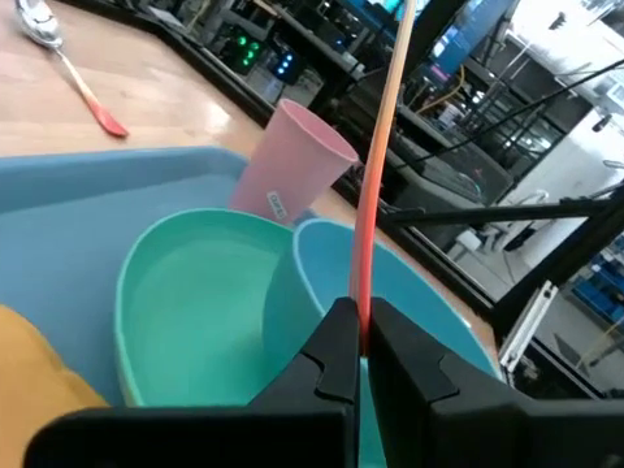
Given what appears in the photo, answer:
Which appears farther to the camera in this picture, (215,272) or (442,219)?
(442,219)

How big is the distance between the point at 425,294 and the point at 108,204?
0.722 ft

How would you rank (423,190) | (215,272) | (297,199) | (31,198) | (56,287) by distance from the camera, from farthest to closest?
1. (423,190)
2. (297,199)
3. (215,272)
4. (31,198)
5. (56,287)

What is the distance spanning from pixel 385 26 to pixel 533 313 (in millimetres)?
952

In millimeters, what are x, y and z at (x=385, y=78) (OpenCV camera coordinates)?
(107, -227, 614)

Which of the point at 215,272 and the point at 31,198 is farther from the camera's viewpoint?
the point at 215,272

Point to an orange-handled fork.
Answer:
(377,169)

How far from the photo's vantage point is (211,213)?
282 mm

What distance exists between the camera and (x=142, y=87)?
0.486 meters

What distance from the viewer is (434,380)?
64 mm

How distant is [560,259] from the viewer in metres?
0.611

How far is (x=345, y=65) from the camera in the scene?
1090 millimetres

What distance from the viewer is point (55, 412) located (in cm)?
15.1

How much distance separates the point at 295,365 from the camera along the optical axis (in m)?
0.070

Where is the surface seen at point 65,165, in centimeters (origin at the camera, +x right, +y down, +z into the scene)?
(-14.6, -4.0, 24.9)

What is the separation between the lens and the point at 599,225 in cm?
58.5

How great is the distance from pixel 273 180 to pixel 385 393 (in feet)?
0.900

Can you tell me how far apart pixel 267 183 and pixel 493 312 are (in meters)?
0.472
